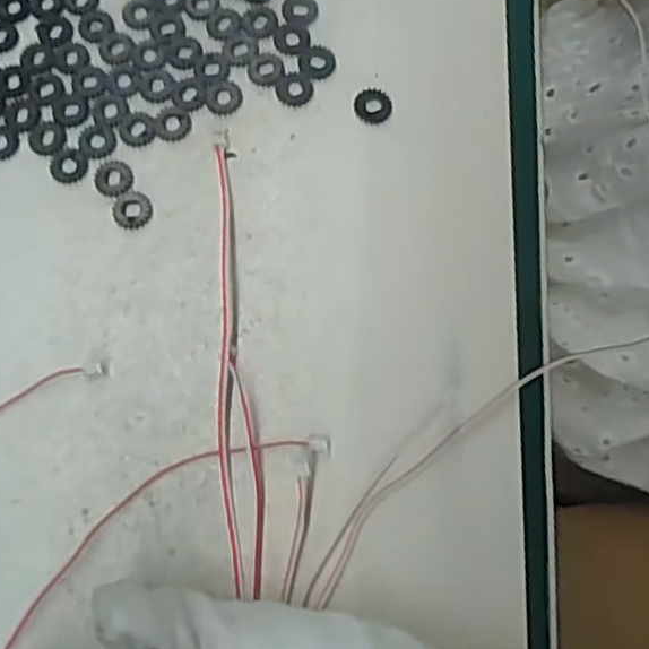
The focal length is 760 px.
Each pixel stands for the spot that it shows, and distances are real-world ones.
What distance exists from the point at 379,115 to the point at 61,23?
0.329 ft

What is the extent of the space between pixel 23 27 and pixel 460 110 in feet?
0.437

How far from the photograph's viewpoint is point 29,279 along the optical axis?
0.658ft

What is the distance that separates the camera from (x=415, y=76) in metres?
0.214

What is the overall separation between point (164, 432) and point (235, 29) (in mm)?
115

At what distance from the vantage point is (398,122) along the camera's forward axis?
21.1cm

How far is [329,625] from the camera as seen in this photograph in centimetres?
17.3

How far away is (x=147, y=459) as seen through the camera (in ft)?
0.638

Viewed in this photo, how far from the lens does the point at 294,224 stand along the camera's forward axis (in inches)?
8.02

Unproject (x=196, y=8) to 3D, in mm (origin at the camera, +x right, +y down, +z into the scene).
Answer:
(-39, -96, 213)

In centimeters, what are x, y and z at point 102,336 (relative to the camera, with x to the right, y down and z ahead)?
(-5.9, 0.2, 19.8)

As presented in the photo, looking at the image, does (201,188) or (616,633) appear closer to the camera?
(201,188)

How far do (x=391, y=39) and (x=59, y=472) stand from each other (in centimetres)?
15.0

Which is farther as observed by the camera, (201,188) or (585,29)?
(585,29)

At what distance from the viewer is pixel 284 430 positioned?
0.194 m

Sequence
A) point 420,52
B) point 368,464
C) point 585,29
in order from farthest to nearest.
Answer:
point 585,29 → point 420,52 → point 368,464

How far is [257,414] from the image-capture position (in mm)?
195

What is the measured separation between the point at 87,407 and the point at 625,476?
0.849 feet

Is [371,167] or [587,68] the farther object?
[587,68]

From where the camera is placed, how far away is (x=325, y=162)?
8.17 inches

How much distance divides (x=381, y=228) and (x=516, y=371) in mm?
49

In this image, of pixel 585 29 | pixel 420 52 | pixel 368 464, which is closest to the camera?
pixel 368 464

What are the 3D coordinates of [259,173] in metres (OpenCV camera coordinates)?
(-0.019, -0.043, 0.206)
